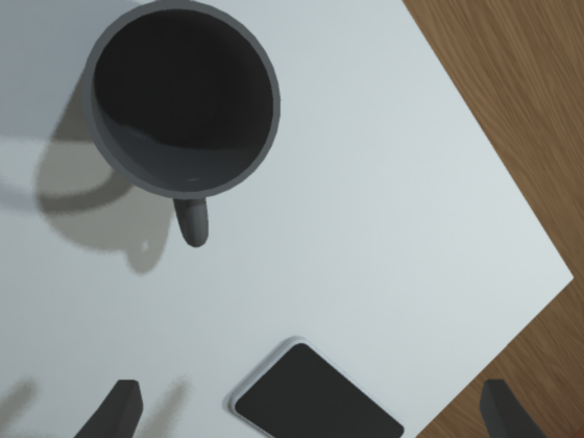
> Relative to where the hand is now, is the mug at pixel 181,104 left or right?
left
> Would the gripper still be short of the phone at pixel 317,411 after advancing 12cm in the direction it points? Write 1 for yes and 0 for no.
1
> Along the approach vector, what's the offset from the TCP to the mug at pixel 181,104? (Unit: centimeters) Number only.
19.1
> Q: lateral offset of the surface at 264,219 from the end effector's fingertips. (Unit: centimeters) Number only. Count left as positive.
+3.3
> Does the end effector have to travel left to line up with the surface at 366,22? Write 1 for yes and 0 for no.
0
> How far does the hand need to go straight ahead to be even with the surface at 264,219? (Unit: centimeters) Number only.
20.2
